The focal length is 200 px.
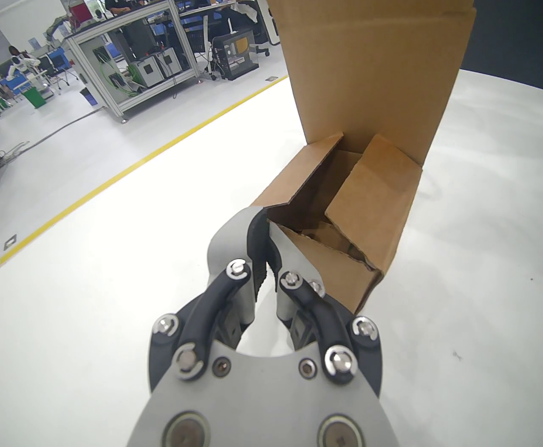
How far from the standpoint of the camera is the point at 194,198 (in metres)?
0.28

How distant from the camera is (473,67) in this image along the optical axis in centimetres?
36.7

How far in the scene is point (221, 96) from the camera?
2.24 m

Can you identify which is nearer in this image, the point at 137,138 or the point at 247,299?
the point at 247,299

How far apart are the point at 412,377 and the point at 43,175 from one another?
127.29 inches

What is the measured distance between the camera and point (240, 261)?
8.5 centimetres

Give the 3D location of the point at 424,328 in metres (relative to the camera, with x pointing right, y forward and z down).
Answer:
(0.110, 0.141, 0.075)

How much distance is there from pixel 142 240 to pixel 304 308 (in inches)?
9.65

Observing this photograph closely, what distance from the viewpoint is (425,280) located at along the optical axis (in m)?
0.16

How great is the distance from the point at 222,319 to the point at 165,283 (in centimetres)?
16.0

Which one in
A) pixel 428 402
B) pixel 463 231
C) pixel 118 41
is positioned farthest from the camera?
pixel 118 41

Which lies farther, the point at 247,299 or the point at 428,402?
the point at 428,402

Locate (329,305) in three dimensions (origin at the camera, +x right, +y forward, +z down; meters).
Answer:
(0.021, 0.075, 0.030)

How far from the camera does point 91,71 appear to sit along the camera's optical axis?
1.91m

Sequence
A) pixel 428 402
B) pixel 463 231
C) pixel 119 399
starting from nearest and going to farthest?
1. pixel 428 402
2. pixel 119 399
3. pixel 463 231

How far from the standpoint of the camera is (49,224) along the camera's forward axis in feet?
4.65

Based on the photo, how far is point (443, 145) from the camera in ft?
0.82

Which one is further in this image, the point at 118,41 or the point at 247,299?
the point at 118,41

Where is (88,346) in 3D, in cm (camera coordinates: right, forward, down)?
(-17.3, 17.2, 11.6)

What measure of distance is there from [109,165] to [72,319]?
212.7cm

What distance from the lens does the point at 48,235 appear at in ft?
0.95

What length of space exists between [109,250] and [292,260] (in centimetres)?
26.4

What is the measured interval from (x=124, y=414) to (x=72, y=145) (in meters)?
3.35
